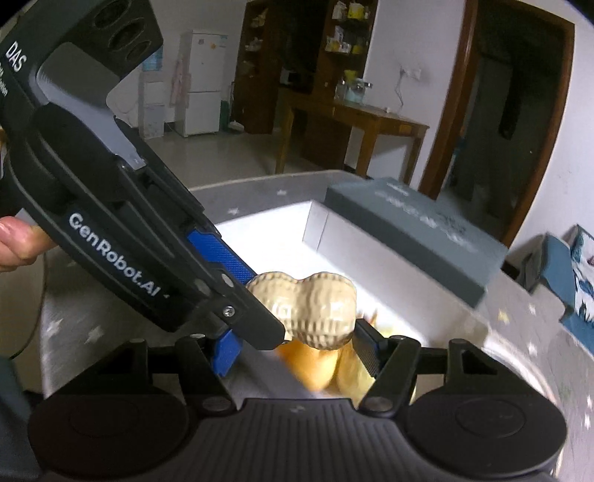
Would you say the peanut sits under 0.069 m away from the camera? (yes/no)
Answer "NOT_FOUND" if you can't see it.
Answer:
No
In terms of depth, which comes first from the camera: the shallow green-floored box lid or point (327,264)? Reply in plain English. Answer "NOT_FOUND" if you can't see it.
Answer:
NOT_FOUND
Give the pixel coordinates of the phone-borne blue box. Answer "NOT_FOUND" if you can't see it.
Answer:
NOT_FOUND
